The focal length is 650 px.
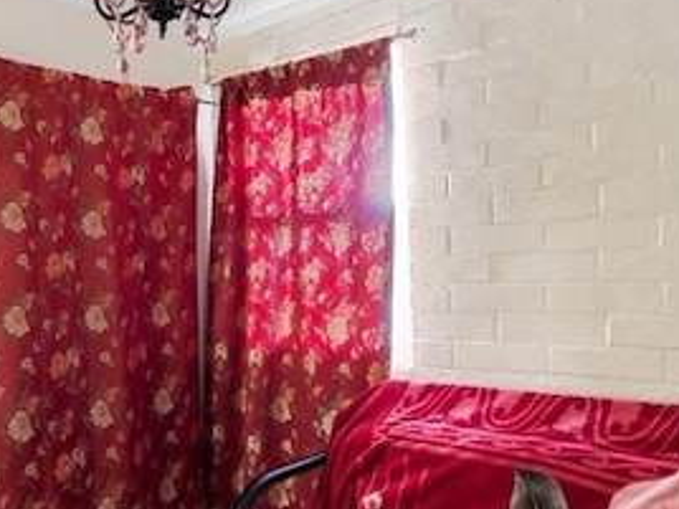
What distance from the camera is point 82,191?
7.56ft

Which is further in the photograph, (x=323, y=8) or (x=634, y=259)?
(x=323, y=8)

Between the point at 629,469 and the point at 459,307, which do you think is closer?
the point at 629,469

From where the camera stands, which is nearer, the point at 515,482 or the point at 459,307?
the point at 515,482

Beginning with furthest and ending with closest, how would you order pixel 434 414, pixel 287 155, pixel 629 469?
pixel 287 155 → pixel 434 414 → pixel 629 469

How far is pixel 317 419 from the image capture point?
246cm

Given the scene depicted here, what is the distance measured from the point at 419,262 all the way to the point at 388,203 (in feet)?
0.75

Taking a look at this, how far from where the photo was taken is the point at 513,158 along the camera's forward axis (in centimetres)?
223

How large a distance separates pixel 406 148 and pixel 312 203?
1.25ft

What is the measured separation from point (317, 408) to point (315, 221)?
70 centimetres

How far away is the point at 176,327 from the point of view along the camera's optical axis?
2.65m

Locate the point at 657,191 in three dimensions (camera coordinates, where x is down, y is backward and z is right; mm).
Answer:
(-159, -2027, 813)

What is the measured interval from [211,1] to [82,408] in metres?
1.61

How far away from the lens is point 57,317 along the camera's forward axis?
2180mm

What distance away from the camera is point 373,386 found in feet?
7.67

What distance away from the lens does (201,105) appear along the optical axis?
288cm

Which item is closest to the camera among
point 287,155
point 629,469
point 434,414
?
point 629,469

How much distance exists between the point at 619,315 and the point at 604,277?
0.11 metres

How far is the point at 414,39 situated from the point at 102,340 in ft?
5.10

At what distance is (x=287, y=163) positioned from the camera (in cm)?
258

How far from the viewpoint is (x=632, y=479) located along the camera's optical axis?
5.79 feet

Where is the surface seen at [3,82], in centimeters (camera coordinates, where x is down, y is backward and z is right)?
(-59, -207, -114)

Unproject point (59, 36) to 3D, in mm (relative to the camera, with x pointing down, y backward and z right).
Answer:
(-843, -2402, -1085)
